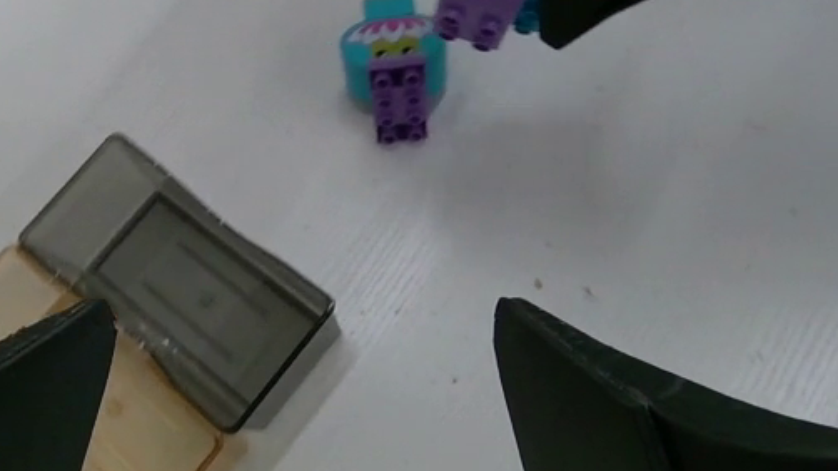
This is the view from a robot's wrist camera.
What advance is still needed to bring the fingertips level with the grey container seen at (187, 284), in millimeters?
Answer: 144 millimeters.
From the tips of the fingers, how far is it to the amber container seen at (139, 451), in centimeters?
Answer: 25.5 centimeters.
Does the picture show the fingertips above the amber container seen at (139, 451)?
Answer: Yes.
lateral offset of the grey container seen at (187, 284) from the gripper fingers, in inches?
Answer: Left: 2.9 inches.
